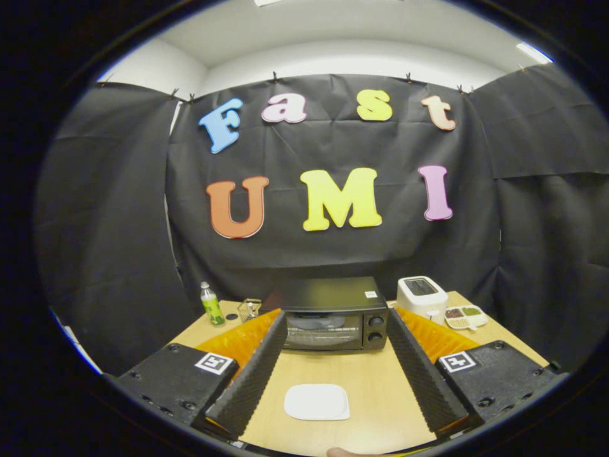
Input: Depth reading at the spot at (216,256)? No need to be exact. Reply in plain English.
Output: Along the camera's viewing axis, the spot at (216,256) is 36 inches out.
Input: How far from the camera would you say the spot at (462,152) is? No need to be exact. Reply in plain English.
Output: The camera depth at the spot at (462,152) is 32 inches.
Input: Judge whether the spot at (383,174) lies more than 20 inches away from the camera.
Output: Yes.
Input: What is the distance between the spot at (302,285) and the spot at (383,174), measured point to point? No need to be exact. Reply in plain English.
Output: The spot at (383,174) lies at a distance from the spot at (302,285) of about 27 inches.
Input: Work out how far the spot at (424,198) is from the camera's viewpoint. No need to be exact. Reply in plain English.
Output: The camera is separated from the spot at (424,198) by 33 inches.
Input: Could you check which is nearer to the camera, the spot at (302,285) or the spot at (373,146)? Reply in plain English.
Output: Checking the spot at (302,285) against the spot at (373,146), the one with less depth is the spot at (302,285).
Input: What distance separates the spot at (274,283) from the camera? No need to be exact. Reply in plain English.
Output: The spot at (274,283) appears at a camera distance of 36 inches.
